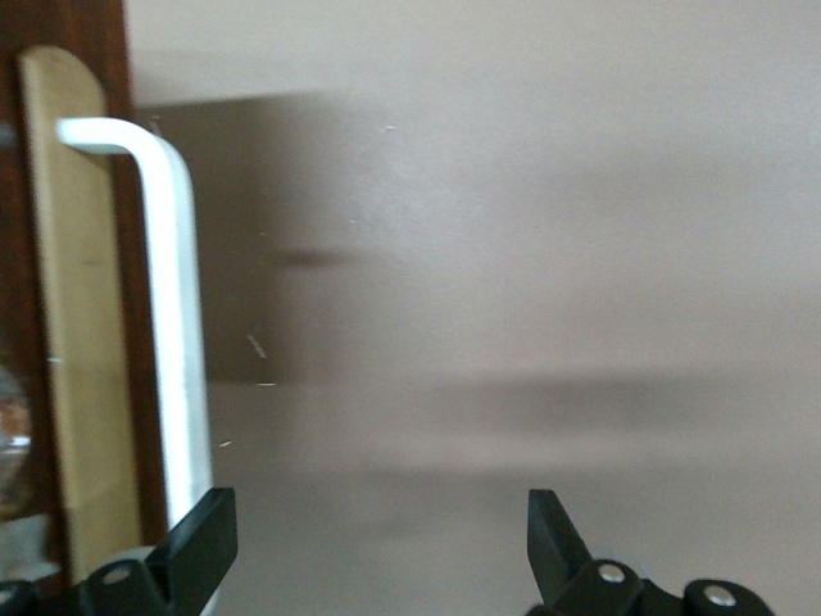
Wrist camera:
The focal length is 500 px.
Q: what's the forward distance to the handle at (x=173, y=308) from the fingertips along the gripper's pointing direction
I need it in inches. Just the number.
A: 0.6
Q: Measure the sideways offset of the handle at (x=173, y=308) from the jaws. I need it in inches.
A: left by 2.9
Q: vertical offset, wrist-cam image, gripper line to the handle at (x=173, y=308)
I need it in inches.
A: up by 2.5
